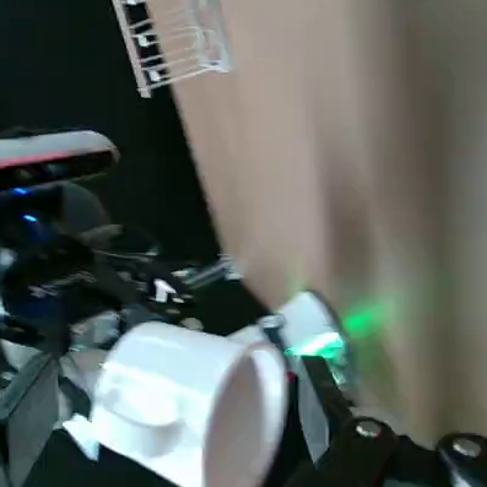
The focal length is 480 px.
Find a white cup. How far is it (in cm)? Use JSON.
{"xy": [189, 404], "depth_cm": 16.9}
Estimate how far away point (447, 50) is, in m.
0.464
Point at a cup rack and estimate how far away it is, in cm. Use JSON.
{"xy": [187, 23], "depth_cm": 108.3}
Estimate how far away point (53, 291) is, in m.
0.252
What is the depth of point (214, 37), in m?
0.980
